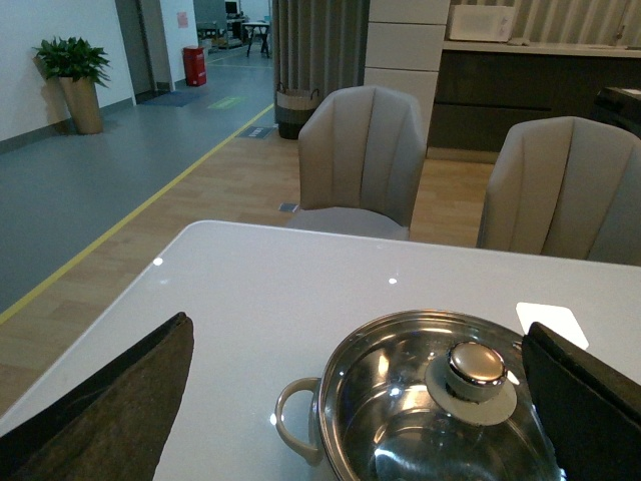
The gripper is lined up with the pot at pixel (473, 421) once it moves 10.3 centimeters right and 18.6 centimeters down.
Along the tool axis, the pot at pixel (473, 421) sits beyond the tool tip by 11.0 centimeters.
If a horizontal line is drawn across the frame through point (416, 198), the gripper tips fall below it.
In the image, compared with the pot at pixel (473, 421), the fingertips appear higher.
